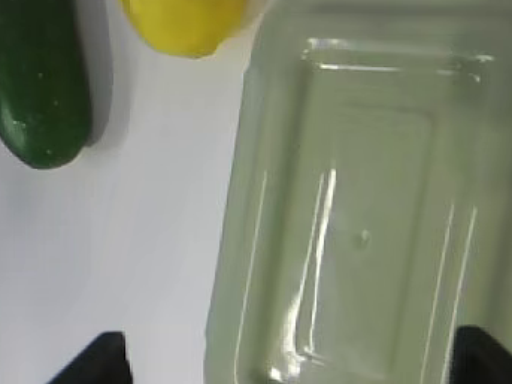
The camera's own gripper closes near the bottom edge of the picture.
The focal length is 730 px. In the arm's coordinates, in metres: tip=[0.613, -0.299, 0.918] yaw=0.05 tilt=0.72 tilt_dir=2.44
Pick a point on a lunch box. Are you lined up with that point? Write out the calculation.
Lunch box: at (408, 245)
Spot straight below the gripper: (504, 316)
Gap right in the picture ≈ -0.009 m
Gap up in the picture ≈ 0.022 m
Picture right, in the arm's axes = (cos(yaw), sin(yaw)) = (cos(0.05), sin(0.05)) = (0.999, 0.050)
Picture up, in the arm's axes = (-sin(yaw), cos(yaw)) = (-0.050, 0.999)
Move = gap right · picture right + gap up · picture up = -0.009 · (0.999, 0.050) + 0.022 · (-0.050, 0.999) = (-0.010, 0.022) m
Target = tip + move = (0.613, -0.299) + (-0.010, 0.022) = (0.603, -0.277) m
Length of the move = √((-0.010)² + 0.022²) = 0.024 m
Lined up (within 0.02 m)? 0.024 ≥ 0.02, so no
